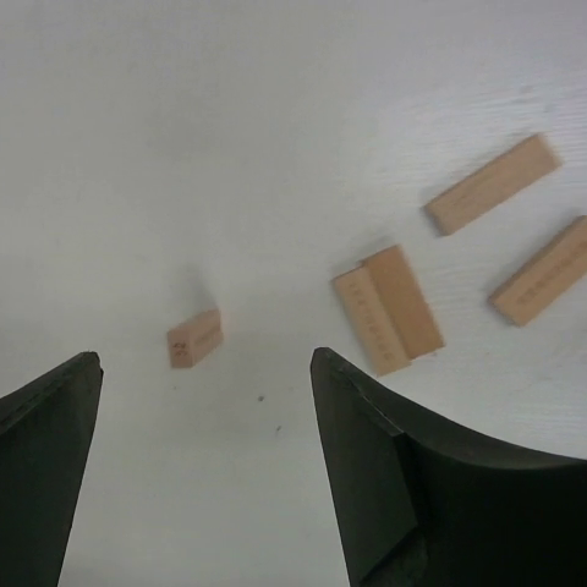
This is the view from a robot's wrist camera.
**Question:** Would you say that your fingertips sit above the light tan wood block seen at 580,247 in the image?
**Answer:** No

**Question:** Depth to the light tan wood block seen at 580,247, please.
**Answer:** 28.8 centimeters

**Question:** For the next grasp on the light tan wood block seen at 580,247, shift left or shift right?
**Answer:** Right

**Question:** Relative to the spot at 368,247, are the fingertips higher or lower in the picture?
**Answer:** Lower

